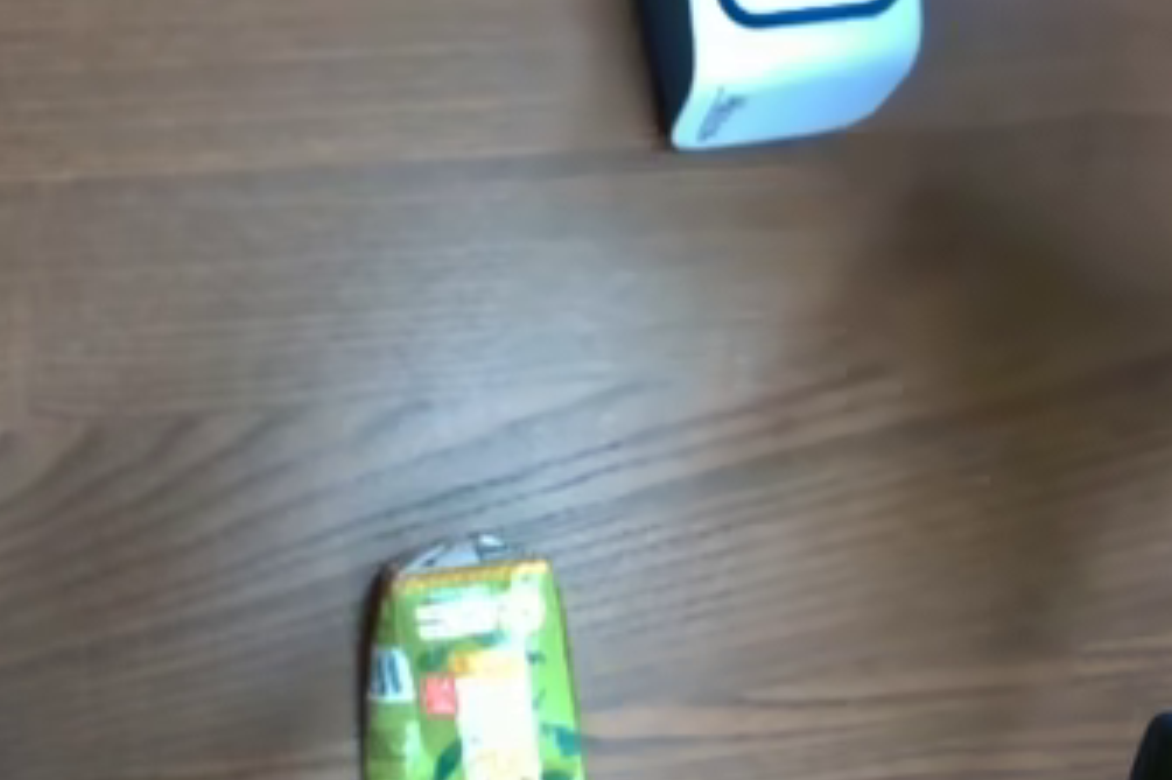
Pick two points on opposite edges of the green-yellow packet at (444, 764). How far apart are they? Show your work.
Physical size ≈ 7.6 cm
Edge pixels: (363, 774), (582, 748)
Size in pixels = √((582 - 363)² + (774 - 748)²) = 221 px
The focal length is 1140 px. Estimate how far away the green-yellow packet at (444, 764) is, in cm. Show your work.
Distance = focal length · physical size / size in pixels = 1140 · 7.6 / 221 = 39.2 cm
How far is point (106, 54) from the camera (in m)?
0.420
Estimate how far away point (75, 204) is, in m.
0.410
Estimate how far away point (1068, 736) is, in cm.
44.5
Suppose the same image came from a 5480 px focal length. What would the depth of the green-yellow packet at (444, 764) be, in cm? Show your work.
Distance = focal length · physical size / size in pixels = 5480 · 7.6 / 221 = 188.5 cm
